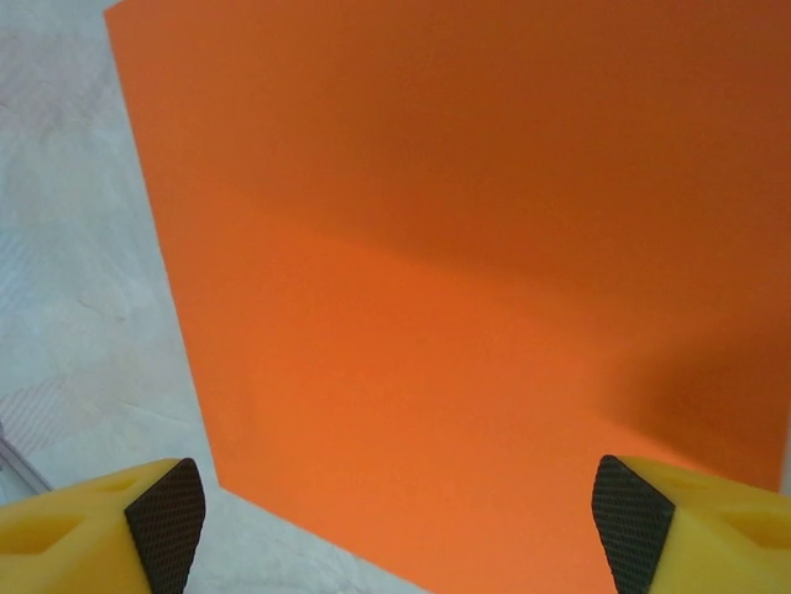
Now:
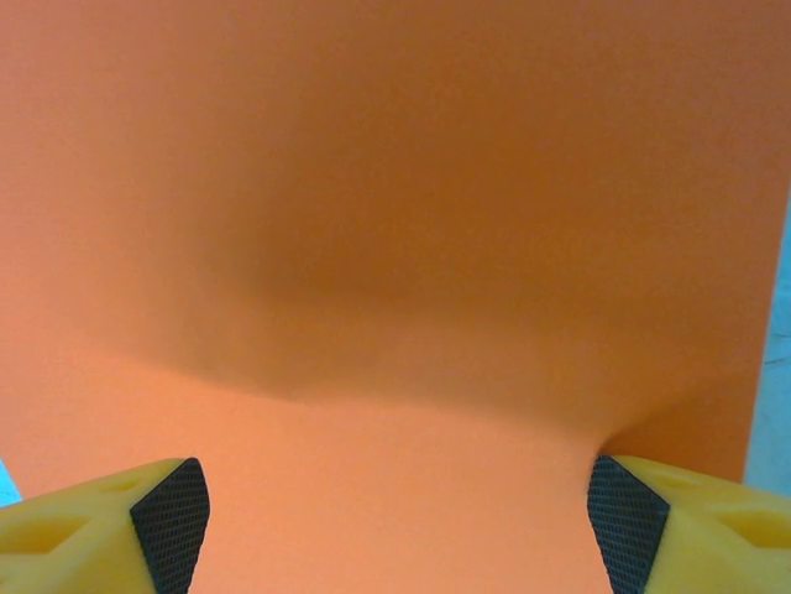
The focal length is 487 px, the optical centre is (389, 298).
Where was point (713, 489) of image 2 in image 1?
on the gripper
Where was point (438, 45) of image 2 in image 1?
out of view
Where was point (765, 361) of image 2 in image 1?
out of view
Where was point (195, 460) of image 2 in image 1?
on the gripper
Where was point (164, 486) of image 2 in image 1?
on the gripper
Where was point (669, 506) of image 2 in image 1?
on the gripper
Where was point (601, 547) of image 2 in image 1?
on the gripper
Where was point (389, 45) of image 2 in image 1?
out of view
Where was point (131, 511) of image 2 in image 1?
on the gripper
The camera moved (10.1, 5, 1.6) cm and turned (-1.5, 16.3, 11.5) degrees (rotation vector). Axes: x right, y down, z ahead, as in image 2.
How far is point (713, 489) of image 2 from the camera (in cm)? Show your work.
Same point in image 1: it moves with the camera, so can't triangulate
Depth ≈ 7.3 cm
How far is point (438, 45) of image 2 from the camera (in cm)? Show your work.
Same point in image 1: out of view, so can't triangulate
Depth ≈ 7.1 cm
